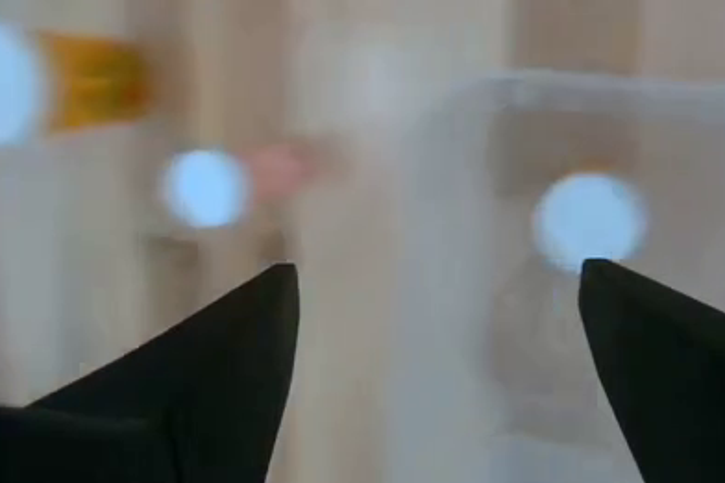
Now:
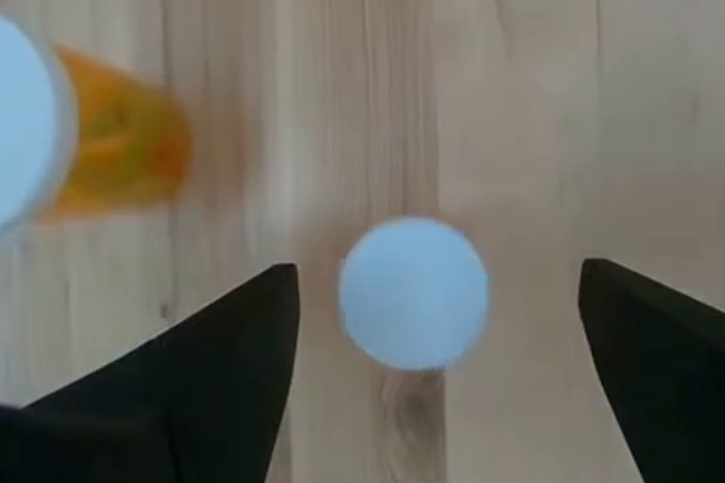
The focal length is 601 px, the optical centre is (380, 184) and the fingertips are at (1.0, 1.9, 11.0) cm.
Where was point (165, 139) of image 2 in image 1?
[134, 81]
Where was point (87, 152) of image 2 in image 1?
[85, 88]
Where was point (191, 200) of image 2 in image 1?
[157, 117]
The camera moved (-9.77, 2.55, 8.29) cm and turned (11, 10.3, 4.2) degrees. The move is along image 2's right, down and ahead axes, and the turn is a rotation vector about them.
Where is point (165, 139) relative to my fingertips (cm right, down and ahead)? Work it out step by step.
Same point in image 1: (134, 81)
Lens distortion: small
With the camera's turn undone = (134, 81) rotated by (-11, -10.3, -4.2) degrees = (-3, 217)
Parallax in x = -3 - 165 = -168 px
Pixels from centre = -3 - 380 = -383 px
Depth = (focal length × move right - pixels from centre × move ahead) / parallax = (601 × (-9.77) - (-383) × 8.29) / (-168) = (-5871.77 - (-3175.07)) / (-168) = -2696.7 / (-168) = 16.1 cm
Right of the camera = (x - centre x) × depth / focal length = (165 - 380) × 16.1 / 601 = -5.8 cm
Down from the camera = (y - centre y) × depth / focal length = (139 - 184) × 16.1 / 601 = -1.2 cm
From the fingertips = (right, down, depth) - fingertips = (-5.8, -1.2, 16.1) - (1.0, 1.9, 11.0) = (-6.8, -3.1, 5.1) cm
Would closing now pinch that exact spot? no
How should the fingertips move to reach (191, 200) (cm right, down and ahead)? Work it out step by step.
Same point in image 1: (157, 117)
Lens distortion: small
With the camera's turn undone = (157, 117) rotated by (-11, -10.3, -4.2) degrees = (23, 254)
Parallax in x = 23 - 191 = -168 px
Pixels from centre = 23 - 380 = -357 px
Depth = (focal length × move right - pixels from centre × move ahead) / parallax = (601 × (-9.77) - (-357) × 8.29) / (-168) = (-5871.77 - (-2959.53)) / (-168) = -2912.24 / (-168) = 17.3 cm
Right of the camera = (x - centre x) × depth / focal length = (191 - 380) × 17.3 / 601 = -5.4 cm
Down from the camera = (y - centre y) × depth / focal length = (200 - 184) × 17.3 / 601 = 0.5 cm
From the fingertips = (right, down, depth) - fingertips = (-5.4, 0.5, 17.3) - (1.0, 1.9, 11.0) = (-6.4, -1.4, 6.3) cm
Would closing now pinch that exact spot? no
